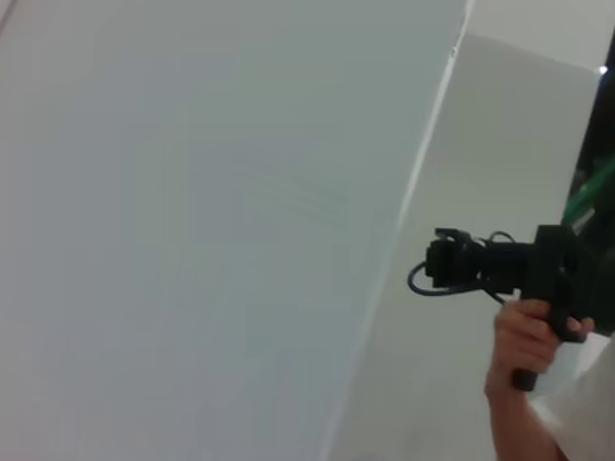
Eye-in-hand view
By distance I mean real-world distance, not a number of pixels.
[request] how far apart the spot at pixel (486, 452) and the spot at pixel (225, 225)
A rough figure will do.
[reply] ~116 cm
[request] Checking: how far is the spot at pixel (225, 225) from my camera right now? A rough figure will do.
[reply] ~81 cm
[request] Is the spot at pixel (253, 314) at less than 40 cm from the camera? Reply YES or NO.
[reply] NO
